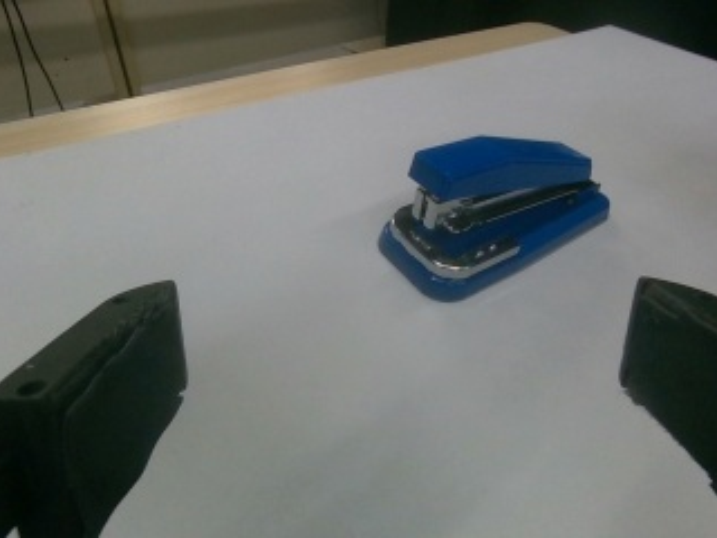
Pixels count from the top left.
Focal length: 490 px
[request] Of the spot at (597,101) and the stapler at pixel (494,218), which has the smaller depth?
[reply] The stapler at pixel (494,218)
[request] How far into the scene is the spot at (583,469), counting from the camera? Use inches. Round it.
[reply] About 7 inches
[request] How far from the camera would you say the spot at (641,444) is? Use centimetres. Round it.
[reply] About 18 centimetres
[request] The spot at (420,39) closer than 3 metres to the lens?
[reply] Yep
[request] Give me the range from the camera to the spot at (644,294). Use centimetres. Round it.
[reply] About 9 centimetres
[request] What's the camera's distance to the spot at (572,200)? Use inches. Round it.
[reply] About 11 inches
